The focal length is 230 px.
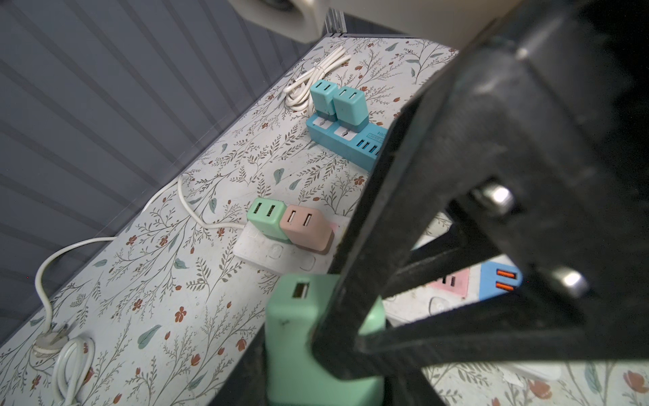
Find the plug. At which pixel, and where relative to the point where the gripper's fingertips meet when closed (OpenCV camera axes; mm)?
[302, 326], offset (-7, -14, -21)

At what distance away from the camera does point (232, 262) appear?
302 mm

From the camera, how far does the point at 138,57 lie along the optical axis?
37.8 centimetres

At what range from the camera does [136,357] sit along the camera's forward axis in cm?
27.1

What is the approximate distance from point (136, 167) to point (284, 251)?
0.38 metres

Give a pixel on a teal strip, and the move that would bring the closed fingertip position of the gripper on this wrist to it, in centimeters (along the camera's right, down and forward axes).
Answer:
[344,140], offset (2.8, -13.2, 22.4)

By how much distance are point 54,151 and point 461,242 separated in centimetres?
54.0

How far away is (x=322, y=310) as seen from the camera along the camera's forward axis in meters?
0.07

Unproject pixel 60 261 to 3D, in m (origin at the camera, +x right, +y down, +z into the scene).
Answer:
(-0.458, 0.094, 0.394)

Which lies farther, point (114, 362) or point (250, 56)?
point (250, 56)

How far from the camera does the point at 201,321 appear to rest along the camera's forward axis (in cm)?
27.0

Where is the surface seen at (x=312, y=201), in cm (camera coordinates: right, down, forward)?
(-1.7, -0.2, 31.8)

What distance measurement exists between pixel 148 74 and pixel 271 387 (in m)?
0.51

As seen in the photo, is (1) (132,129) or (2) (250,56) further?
(2) (250,56)

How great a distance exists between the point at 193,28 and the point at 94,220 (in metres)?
0.37

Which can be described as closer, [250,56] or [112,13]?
[112,13]

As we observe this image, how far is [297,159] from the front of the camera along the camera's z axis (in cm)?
37.3

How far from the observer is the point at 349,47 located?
527mm

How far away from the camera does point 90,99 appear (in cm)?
35.5
